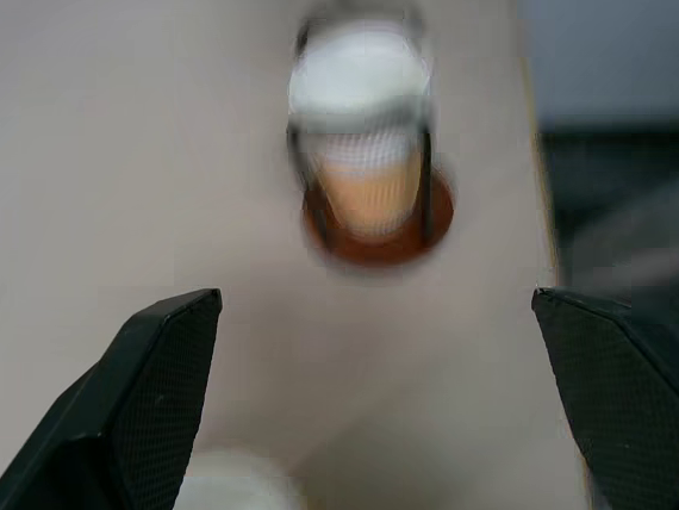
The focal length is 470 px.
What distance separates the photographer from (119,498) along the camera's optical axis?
0.06 m

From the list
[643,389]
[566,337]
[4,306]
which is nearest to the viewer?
[643,389]

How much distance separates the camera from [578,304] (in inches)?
3.47

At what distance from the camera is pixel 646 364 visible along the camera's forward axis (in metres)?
0.07

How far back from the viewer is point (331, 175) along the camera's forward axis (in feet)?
0.84

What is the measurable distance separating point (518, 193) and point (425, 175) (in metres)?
0.07

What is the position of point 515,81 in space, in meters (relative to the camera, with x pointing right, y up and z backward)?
(0.132, 0.130, -0.358)

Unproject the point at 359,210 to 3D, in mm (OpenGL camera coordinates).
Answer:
(12, 27, -285)

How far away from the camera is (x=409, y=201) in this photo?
0.29 metres

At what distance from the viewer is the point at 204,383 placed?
91mm

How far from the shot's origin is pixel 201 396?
0.295 ft

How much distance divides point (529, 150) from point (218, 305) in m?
0.29

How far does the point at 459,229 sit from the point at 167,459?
263 mm

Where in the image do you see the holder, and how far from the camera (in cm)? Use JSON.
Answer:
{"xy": [377, 225], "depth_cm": 30.0}

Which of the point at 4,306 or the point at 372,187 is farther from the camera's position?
the point at 4,306

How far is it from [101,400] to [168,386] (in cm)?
1.4

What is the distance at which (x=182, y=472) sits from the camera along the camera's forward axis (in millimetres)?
78

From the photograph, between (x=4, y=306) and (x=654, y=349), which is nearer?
(x=654, y=349)
